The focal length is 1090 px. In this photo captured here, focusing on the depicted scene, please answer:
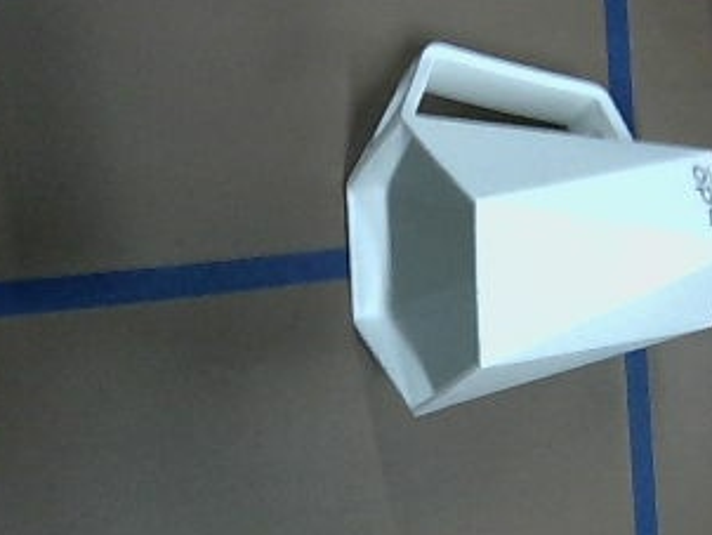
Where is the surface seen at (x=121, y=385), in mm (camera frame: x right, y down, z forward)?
(-74, 37, 345)

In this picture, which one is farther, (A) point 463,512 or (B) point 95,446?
(A) point 463,512

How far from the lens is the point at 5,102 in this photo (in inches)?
12.97

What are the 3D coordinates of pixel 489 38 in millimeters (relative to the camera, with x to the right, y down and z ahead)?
(47, -80, 382)

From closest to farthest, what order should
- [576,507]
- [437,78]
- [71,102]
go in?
[71,102] < [437,78] < [576,507]

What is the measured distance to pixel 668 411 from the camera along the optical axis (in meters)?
0.416

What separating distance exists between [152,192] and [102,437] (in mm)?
78

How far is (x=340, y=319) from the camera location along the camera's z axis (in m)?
0.369

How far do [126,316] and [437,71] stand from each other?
12.9cm

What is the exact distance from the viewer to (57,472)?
0.339 m

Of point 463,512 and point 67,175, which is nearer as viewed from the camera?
point 67,175

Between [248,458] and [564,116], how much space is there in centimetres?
16.2

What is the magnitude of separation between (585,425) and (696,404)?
50 millimetres

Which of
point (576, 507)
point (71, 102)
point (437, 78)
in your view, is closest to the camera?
point (71, 102)

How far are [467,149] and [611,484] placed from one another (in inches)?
6.20

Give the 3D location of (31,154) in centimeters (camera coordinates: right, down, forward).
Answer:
(-9.7, -3.4, 33.3)

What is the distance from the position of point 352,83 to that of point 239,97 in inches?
1.54

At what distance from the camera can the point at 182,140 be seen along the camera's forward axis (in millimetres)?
348

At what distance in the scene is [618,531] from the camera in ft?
1.348

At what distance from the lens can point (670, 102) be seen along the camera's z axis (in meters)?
0.409

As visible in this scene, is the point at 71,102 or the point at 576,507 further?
the point at 576,507

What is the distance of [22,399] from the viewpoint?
33.5cm

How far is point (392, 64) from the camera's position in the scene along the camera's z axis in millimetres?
371
